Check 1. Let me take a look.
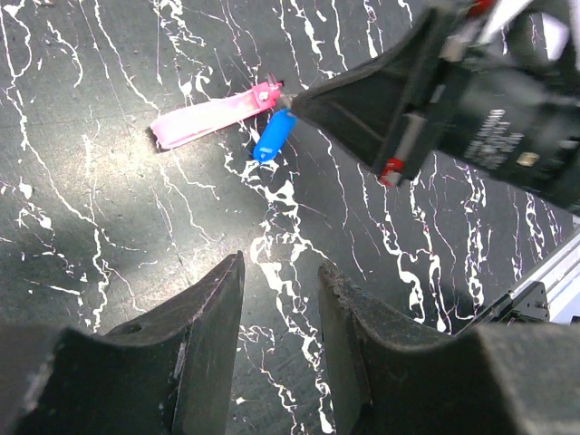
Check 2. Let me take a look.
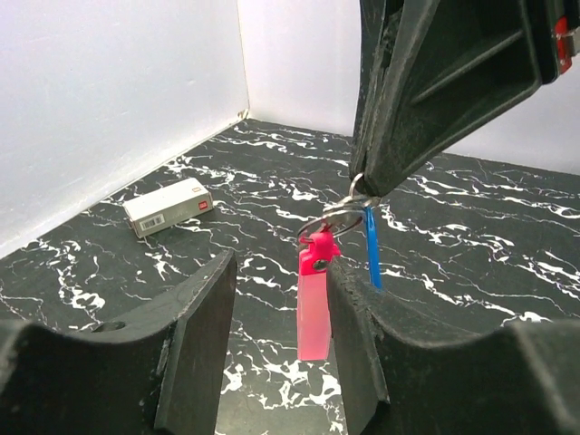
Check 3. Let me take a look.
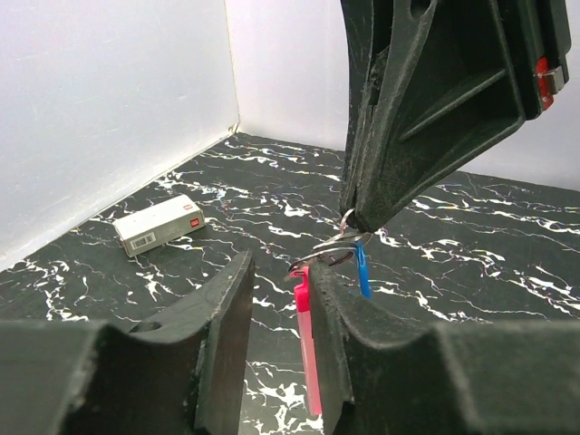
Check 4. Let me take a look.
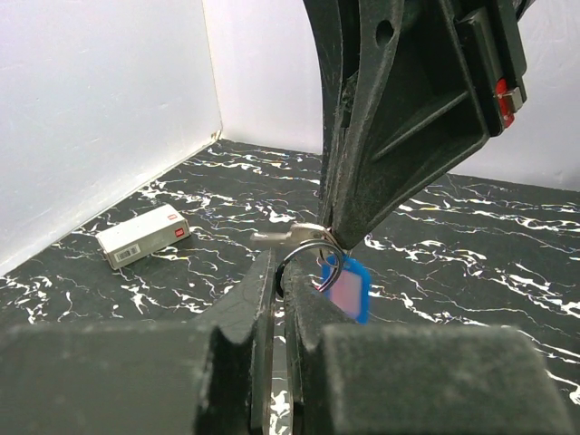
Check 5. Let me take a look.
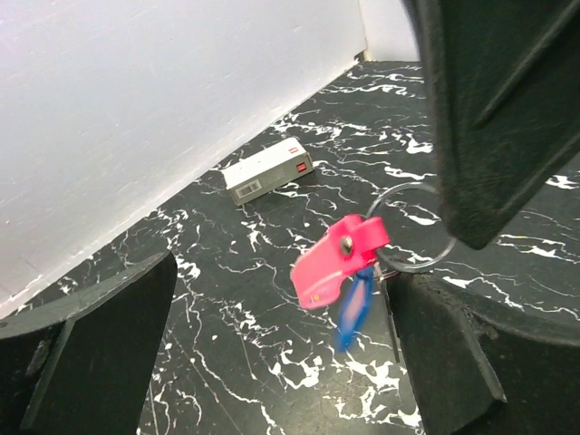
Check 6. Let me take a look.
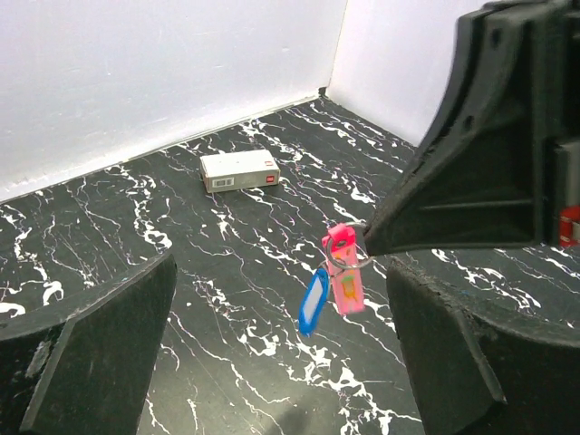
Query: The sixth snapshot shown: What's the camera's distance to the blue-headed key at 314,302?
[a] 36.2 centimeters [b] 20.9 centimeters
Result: b
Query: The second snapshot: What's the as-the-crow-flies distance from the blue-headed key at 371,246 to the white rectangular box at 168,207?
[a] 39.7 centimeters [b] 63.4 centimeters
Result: a
